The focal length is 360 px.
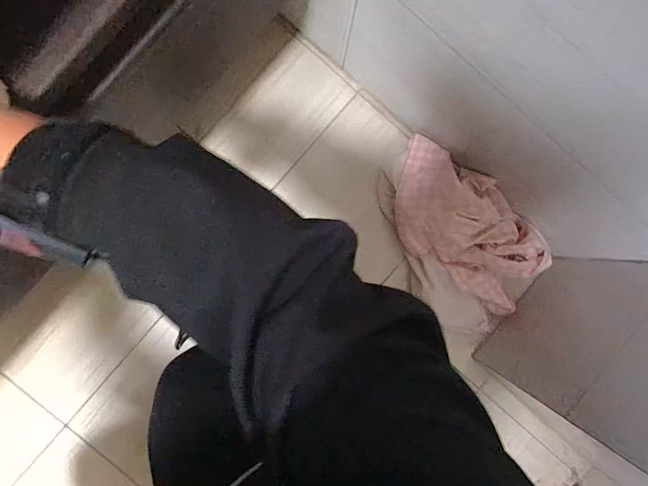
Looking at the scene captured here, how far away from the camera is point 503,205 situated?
66.5 centimetres

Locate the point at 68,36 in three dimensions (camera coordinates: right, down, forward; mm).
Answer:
(-203, -164, 288)

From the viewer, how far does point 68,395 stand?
2.392 ft

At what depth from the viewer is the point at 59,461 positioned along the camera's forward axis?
725 mm

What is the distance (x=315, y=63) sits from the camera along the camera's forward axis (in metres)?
0.747

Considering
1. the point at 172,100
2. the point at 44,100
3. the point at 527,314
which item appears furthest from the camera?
the point at 527,314

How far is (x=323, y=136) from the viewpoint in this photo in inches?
29.55

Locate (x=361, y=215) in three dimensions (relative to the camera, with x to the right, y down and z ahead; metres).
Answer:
(0.077, -0.056, 0.741)

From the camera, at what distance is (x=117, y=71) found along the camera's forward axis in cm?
34.4

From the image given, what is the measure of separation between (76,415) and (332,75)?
2.835 feet

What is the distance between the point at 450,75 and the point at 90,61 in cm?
58.8

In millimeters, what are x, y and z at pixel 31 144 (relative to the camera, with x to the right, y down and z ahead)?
(-181, -61, 225)

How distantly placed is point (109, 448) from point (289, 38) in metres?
0.913

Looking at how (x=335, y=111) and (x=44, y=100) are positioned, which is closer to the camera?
(x=44, y=100)

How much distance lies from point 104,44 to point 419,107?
0.575m

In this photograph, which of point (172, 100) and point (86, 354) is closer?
point (172, 100)

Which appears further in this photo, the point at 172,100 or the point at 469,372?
the point at 469,372

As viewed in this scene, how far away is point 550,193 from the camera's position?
32.92 inches

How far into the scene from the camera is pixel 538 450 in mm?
771

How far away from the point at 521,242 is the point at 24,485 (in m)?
1.077

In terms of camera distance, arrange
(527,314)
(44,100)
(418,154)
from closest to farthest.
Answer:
(44,100) < (418,154) < (527,314)

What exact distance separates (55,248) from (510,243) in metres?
0.677

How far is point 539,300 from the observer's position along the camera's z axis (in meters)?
0.831
